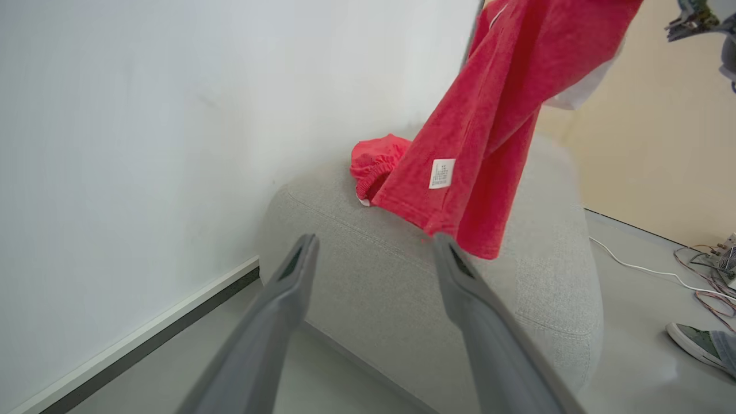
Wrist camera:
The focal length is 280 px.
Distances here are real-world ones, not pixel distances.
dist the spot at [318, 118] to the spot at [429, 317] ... 19.7 inches.
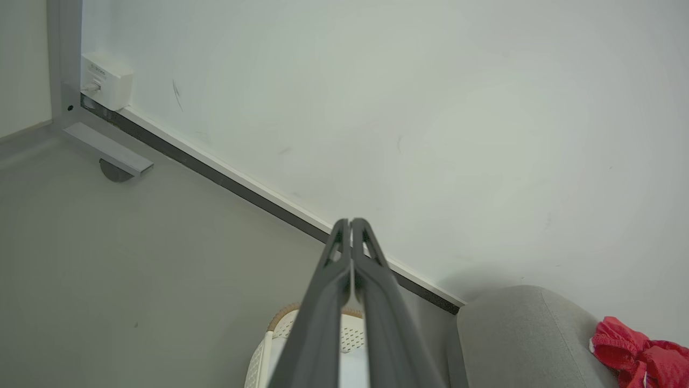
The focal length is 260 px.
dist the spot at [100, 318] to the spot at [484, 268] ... 33.1 inches.
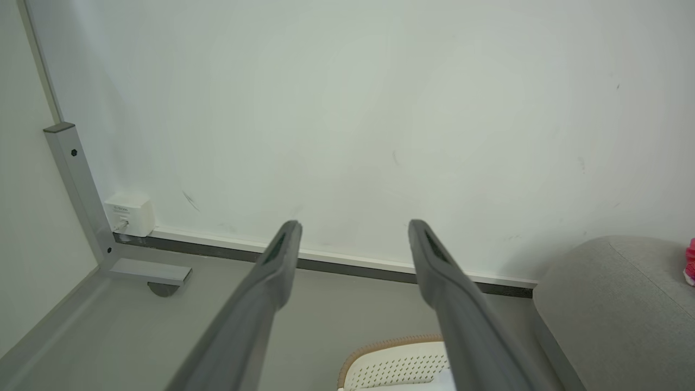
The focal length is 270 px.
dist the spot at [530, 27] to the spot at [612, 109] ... 10.0 inches.
